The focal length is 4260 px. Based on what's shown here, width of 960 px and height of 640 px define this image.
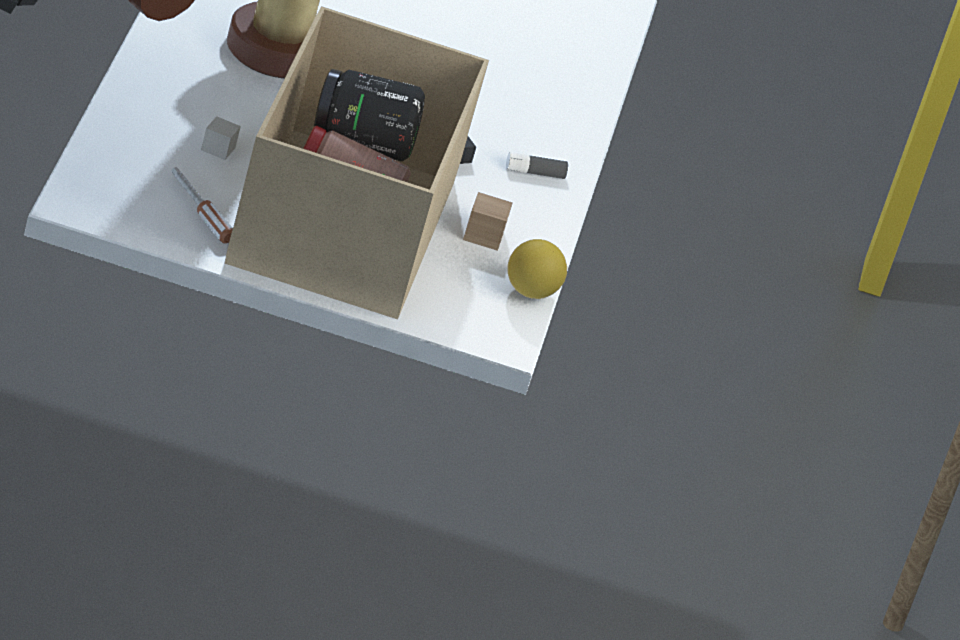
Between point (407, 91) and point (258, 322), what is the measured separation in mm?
1180

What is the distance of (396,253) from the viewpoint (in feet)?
15.116

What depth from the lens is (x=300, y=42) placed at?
16.393 ft

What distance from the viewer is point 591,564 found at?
558.1cm

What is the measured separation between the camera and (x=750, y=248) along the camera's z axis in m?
6.285

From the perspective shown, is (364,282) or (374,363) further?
(374,363)

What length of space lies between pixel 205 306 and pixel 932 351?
1.089 meters

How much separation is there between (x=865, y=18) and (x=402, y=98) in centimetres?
234.3

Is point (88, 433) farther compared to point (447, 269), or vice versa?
point (88, 433)

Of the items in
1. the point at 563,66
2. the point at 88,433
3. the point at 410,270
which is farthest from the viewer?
the point at 88,433

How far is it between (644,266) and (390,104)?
1529 millimetres

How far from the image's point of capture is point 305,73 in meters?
4.830

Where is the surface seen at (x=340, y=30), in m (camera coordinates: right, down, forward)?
(-0.158, -0.327, 4.818)

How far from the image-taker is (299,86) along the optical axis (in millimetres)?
4809

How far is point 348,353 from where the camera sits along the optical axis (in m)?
5.830

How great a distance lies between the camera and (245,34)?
16.345 ft

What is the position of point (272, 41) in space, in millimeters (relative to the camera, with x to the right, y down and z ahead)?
(-243, -326, 4984)
